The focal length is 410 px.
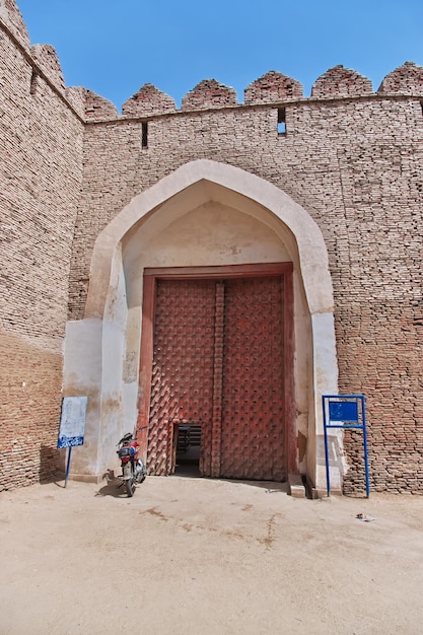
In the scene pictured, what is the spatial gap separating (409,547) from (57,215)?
246 inches

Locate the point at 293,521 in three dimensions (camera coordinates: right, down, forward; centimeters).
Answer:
(88, 218, 437)

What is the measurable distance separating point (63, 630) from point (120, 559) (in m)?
0.99

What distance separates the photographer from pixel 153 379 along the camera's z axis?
7012mm

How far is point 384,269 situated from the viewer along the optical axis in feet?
19.8

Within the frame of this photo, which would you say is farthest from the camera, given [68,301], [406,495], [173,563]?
[68,301]

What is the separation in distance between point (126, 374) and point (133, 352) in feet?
1.29

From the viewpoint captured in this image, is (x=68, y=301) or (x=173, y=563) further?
(x=68, y=301)

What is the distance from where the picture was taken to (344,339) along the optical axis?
587 centimetres

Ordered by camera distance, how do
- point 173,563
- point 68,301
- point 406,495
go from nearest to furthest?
point 173,563 → point 406,495 → point 68,301

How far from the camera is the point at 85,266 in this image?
265 inches

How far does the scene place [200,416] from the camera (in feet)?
22.5

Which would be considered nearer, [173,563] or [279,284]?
[173,563]

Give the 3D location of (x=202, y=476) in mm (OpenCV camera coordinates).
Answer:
(-148, 2582, 6676)

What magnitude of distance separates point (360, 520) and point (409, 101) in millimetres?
6350

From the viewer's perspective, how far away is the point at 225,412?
6805 mm

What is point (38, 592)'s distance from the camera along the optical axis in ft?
8.97

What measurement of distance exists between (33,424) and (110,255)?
9.18 ft

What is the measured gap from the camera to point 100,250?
6.72m

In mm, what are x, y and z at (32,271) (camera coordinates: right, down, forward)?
(-2545, -658, 5852)

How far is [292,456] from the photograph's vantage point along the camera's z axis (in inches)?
244

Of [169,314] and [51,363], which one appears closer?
[51,363]

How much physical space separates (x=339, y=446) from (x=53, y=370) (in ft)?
14.0
